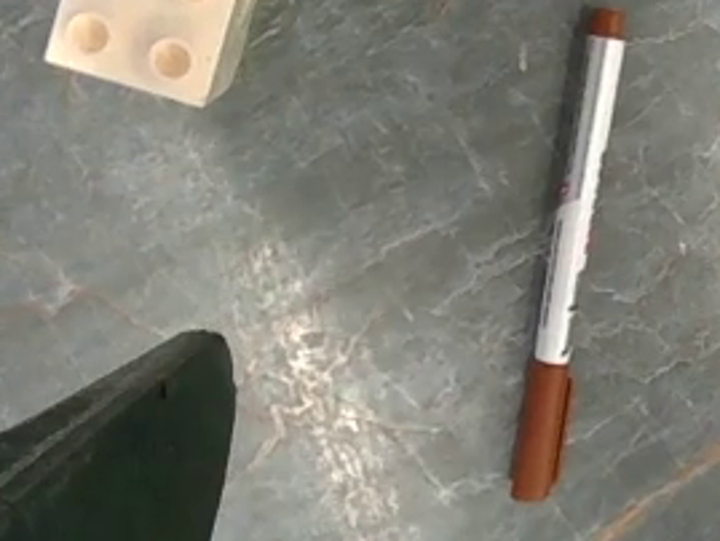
need distance the point at <584, 520> to the point at <523, 510>
Measure in cm. Digits only.
1.9

Compute the depth of the point at <293, 271> in camera coordinates. Measure in cm. Digits only.
32.8

What depth does the camera see the point at <499, 437> at, in cm? Digits only.
34.0

If you measured straight from the point at <293, 271> to the point at <89, 167> with a ruler, what would you get, in cm? Digits only.
5.9

What is the distance between the point at <499, 437> and the point at <448, 111>, measured point to point, in cm? Digits only.
9.7

How far back from the lens is the point at <587, 381>, in cm? Digits only.
33.7

Let me know the depth of the point at <89, 167>. Measure in cm. Digits only.
32.1

Give the depth of the point at <523, 510> relative to the camera. Measure in cm. Digits only.
34.6

